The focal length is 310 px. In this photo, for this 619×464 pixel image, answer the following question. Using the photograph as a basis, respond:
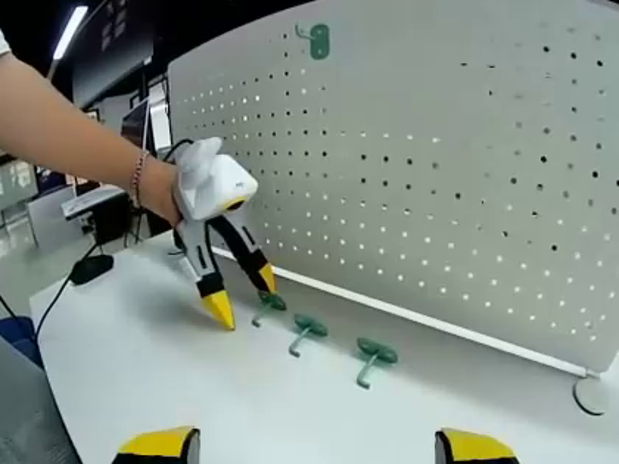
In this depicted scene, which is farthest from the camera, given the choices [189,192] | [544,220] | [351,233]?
[351,233]

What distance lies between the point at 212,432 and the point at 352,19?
1.365 feet

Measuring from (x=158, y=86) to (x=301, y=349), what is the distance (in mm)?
5931

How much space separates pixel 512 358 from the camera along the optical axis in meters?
0.262

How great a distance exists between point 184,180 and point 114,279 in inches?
12.61

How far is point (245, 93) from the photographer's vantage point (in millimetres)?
399

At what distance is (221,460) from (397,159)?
313mm

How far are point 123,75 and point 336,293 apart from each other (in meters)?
0.768

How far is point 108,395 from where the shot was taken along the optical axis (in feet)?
0.761

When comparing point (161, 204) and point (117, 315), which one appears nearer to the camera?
point (161, 204)

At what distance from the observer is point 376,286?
14.32 inches

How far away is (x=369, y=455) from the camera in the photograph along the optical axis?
18.2cm

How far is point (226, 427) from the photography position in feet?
0.688

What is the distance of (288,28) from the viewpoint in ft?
1.070

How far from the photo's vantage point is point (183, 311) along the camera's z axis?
0.378 meters

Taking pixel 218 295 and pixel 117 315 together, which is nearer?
pixel 218 295

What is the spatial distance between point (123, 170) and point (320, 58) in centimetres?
25.4

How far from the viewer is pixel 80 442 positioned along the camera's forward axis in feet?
0.568

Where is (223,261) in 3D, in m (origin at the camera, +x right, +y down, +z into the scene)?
(-0.147, 0.048, 0.519)

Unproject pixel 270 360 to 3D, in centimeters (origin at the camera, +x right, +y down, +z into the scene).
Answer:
(-3.9, 12.6, 28.9)

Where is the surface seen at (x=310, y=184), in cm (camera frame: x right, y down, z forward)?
(0.1, -5.8, 38.1)

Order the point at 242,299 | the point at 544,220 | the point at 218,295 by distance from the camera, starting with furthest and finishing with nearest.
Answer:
the point at 242,299 > the point at 218,295 > the point at 544,220

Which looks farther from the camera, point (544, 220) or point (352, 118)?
point (352, 118)
